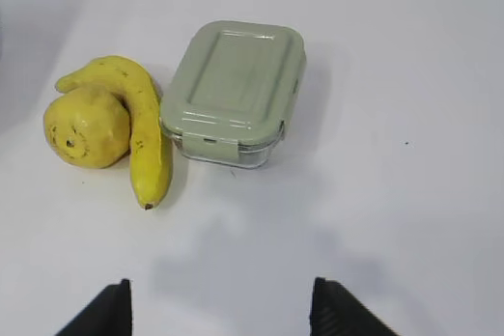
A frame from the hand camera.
- Relative to my gripper, is the lunch box at [236, 89] on the left or the right? Tell me briefly.
- Looks like right.
- How far into the scene is the lunch box at [236, 89], counting from the camera? Answer in a sentence.
- That's 38.4 centimetres.
- In the gripper's frame of reference, is the lunch box at [236, 89] up or down from the jaws' axis, and how much? Answer in a sentence.
- Offset is 0.6 centimetres up.
